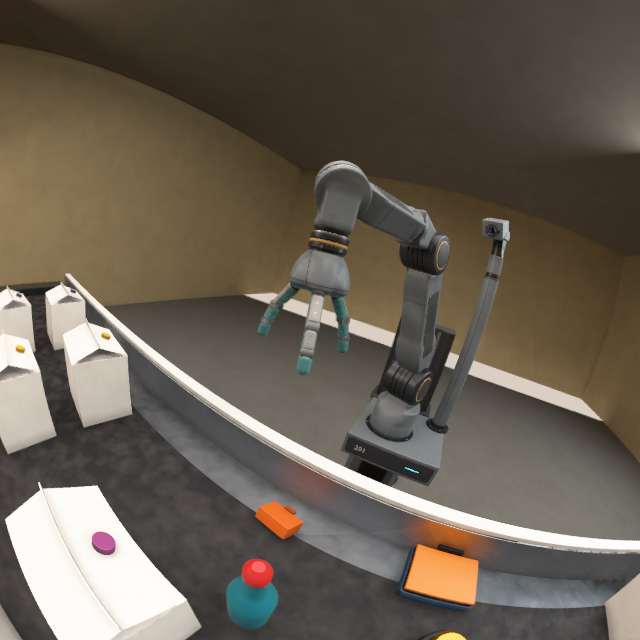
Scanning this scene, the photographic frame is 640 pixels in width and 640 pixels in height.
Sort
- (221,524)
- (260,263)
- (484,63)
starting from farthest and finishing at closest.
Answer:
1. (260,263)
2. (484,63)
3. (221,524)

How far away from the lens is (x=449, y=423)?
278.4 cm

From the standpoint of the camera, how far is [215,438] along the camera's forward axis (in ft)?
2.348

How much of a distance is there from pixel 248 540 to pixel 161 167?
5.179m

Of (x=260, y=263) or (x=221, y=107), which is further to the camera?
(x=260, y=263)

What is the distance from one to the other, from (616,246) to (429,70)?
5.951 m

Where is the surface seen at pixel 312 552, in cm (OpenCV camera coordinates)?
(-1.6, 50.4, 44.2)

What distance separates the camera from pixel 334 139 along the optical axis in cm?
456.9

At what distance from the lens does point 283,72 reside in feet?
8.222

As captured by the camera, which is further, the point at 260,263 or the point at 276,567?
the point at 260,263

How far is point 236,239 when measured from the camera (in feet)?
19.746

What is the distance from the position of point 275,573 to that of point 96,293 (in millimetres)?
4759

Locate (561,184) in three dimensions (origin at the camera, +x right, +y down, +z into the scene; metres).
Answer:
(3.986, -2.236, 2.852)

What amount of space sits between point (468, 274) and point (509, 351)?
211.1 cm

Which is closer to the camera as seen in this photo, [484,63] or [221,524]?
[221,524]

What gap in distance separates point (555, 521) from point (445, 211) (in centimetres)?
629.5

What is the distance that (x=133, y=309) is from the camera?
3.855 m

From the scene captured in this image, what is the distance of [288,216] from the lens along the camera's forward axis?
24.568 ft

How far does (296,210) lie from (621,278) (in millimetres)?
9163

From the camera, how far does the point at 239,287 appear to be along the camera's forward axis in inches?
262.96

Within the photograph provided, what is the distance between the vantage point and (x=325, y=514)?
574 mm

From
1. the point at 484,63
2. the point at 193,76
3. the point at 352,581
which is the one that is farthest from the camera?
the point at 193,76

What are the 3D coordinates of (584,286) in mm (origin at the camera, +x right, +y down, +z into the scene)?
(6313, -800, 4312)
